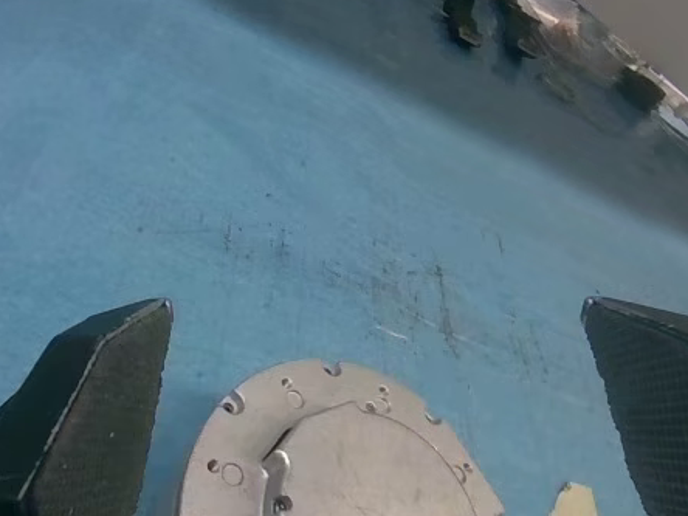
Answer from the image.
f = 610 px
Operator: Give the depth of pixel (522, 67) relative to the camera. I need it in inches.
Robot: About 23.6 in from the camera.
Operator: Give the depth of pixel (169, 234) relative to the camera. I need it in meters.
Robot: It's roughly 0.240 m from the lens.
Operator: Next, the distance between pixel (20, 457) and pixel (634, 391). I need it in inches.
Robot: My estimate is 3.2 in.
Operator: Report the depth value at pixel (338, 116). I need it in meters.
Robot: Maybe 0.367 m.
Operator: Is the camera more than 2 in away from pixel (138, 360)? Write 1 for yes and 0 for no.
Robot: 1
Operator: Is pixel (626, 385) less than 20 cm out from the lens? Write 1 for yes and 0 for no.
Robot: 1
